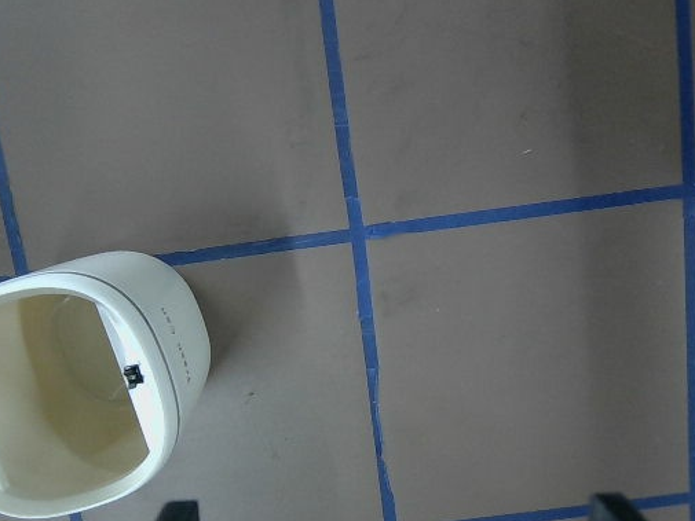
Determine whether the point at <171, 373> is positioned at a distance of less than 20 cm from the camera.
nope
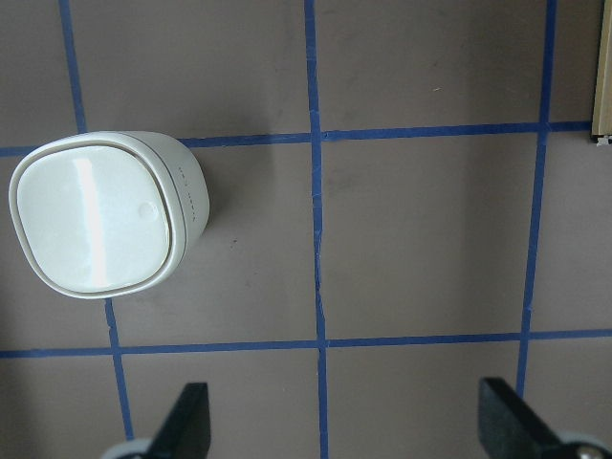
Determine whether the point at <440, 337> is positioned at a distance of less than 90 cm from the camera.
yep
